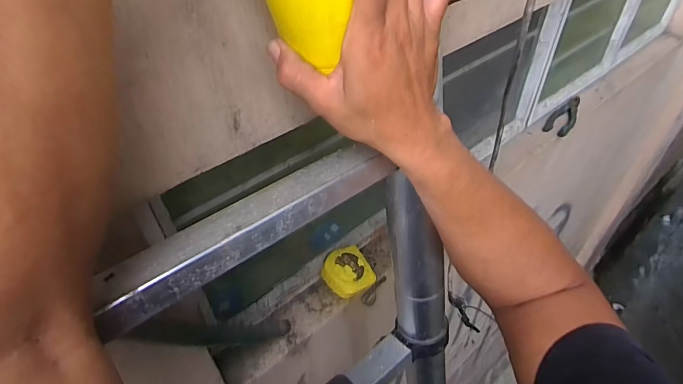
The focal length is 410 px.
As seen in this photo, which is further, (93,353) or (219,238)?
(219,238)

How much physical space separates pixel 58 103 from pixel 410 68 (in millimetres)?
209

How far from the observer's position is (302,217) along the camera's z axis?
0.33 m

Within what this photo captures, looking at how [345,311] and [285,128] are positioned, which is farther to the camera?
[345,311]

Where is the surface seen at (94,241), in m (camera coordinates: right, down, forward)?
(-0.121, 0.024, 0.199)

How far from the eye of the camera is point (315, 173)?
344 mm

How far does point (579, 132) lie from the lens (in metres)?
1.09

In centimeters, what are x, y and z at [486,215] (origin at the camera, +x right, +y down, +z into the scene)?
(12.8, 2.1, 36.1)

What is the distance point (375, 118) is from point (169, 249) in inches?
6.84

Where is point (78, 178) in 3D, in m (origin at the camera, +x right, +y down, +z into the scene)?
(-0.116, -0.006, 0.178)

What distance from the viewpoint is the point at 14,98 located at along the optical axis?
149 mm

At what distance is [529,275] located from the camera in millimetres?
380

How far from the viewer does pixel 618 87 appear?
115.8cm

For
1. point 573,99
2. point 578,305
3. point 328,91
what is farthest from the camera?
point 573,99

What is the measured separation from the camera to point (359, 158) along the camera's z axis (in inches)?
13.93

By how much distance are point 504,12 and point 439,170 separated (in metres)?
0.32

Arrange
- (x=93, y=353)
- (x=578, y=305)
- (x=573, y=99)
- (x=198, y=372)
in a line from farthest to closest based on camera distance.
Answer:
(x=573, y=99)
(x=198, y=372)
(x=578, y=305)
(x=93, y=353)

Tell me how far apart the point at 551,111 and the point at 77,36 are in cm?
111.7

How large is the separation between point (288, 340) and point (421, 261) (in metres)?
0.29

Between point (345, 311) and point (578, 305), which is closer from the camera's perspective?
point (578, 305)

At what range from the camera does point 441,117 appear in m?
0.32

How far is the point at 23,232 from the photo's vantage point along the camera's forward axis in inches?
6.38

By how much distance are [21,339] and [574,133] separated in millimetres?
1191
